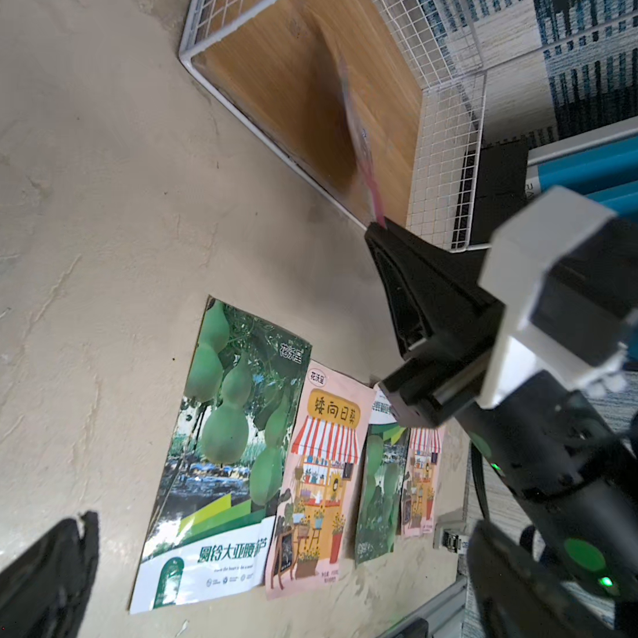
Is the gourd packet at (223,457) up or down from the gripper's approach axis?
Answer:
down
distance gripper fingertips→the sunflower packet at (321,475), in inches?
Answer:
10.5
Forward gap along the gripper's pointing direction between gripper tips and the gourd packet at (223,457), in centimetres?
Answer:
13.2
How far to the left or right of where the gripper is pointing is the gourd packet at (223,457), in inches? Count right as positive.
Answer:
-1.5
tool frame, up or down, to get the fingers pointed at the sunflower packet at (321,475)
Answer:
down
